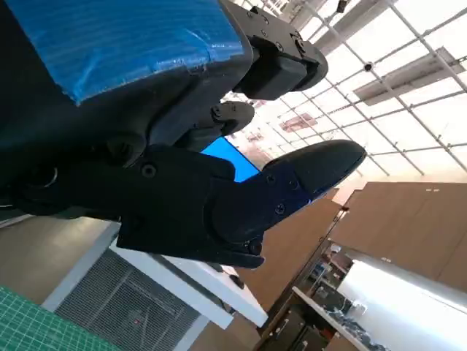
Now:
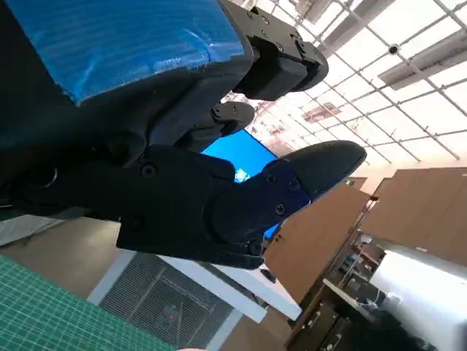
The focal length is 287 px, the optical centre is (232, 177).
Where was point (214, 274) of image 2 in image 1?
[182, 279]
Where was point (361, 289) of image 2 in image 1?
[329, 298]
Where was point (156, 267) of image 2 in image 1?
[122, 269]
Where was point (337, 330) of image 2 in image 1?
[303, 337]
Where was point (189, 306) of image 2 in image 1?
[154, 310]
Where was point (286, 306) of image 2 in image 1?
[253, 312]
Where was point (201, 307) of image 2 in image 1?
[167, 312]
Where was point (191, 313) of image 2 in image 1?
[156, 318]
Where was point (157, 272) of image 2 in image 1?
[123, 275]
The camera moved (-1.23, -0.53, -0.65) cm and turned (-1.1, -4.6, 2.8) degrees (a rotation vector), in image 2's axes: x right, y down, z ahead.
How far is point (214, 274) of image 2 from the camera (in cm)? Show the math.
In image 1: (182, 279)
Lens distortion: small
Without the rotation = (182, 279) rotated by (1.1, 4.6, -2.8) degrees = (211, 274)
Shift in x = 211 - 214 = -3 px, too small to triangulate
Estimated depth ≈ 96.6 cm
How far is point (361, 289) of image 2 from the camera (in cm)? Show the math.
In image 1: (329, 298)
Lens distortion: small
Without the rotation = (329, 298) rotated by (1.1, 4.6, -2.8) degrees = (360, 290)
Shift in x = 360 - 361 = -1 px, too small to triangulate
Estimated depth ≈ 244.7 cm
